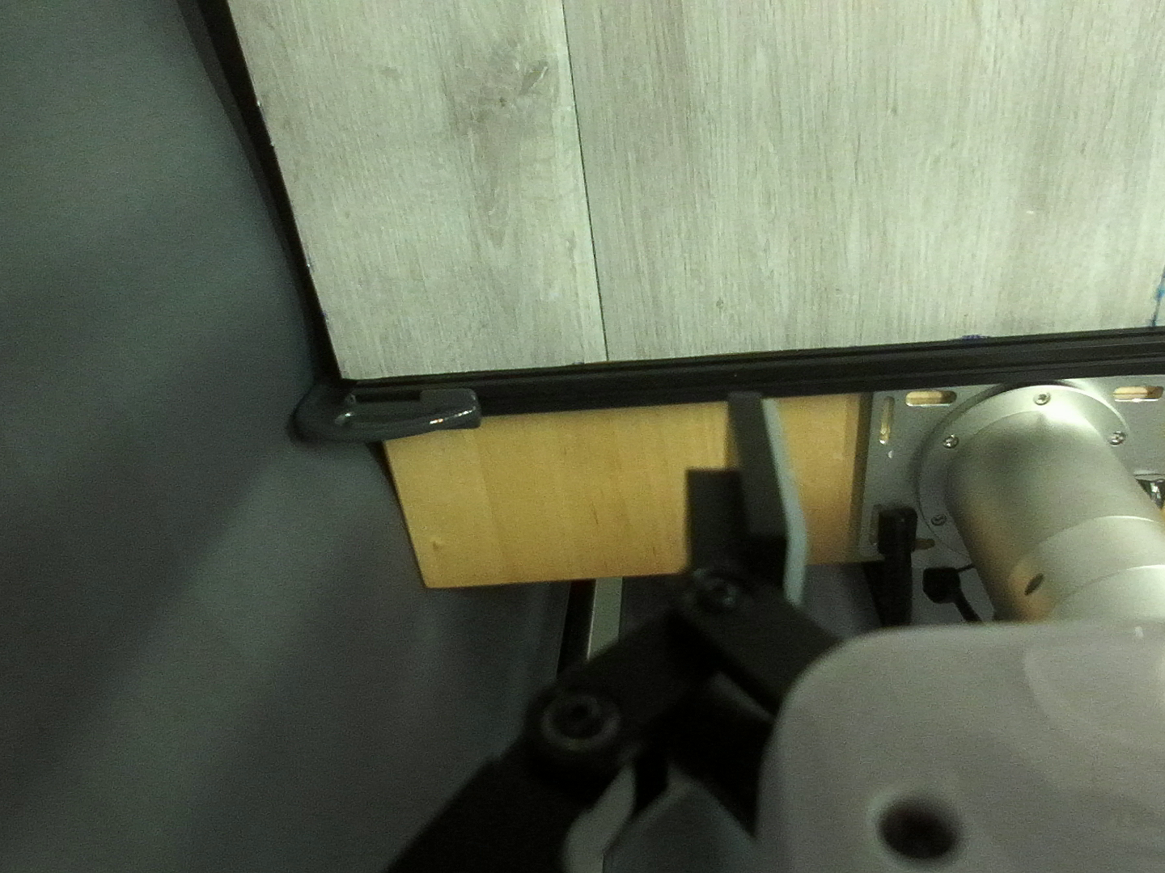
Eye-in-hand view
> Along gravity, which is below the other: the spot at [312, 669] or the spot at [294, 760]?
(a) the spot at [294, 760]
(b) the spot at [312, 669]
b
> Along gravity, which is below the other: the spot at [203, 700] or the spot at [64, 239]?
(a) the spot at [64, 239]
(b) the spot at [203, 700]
a
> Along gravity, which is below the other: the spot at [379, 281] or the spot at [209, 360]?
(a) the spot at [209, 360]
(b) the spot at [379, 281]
b
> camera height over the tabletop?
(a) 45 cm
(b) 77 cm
a
